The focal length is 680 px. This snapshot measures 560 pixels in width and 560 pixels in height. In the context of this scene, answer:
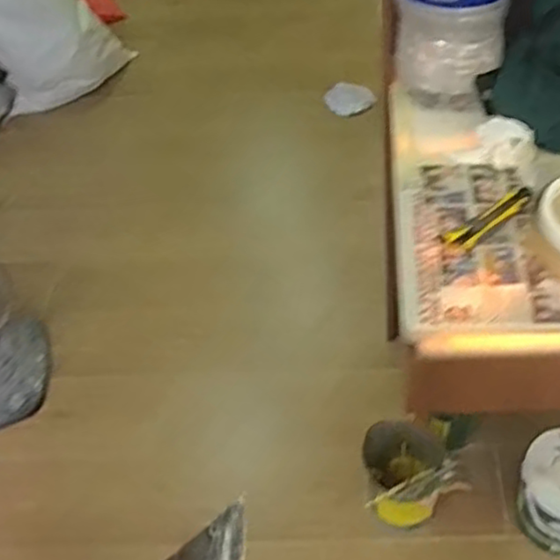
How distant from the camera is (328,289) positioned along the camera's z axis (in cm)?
212.0

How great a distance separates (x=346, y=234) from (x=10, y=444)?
3.544ft

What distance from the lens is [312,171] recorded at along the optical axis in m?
2.356

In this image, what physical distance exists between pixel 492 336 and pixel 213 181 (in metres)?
1.676

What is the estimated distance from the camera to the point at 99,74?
2.590m

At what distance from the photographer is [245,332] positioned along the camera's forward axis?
205.8 cm

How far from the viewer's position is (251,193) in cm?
236.0

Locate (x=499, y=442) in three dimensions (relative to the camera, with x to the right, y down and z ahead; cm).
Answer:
(50.3, 36.0, 154.7)

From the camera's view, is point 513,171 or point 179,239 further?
point 179,239

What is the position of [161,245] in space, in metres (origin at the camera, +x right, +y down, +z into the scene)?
(-0.368, -0.128, 2.275)

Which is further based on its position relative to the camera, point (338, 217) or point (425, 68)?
point (338, 217)

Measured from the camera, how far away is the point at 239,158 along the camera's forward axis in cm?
243.7

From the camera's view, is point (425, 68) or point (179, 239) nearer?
point (425, 68)

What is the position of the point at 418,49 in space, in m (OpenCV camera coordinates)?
(0.227, -0.380, 1.055)

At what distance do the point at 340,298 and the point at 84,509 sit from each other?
853mm

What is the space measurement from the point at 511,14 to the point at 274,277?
4.134ft

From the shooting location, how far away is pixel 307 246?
7.306 ft

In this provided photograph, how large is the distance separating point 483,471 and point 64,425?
104.7 centimetres

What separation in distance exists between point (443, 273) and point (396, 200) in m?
0.176

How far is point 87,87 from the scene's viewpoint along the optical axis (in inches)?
103.06

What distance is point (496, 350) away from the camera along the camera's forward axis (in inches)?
34.57
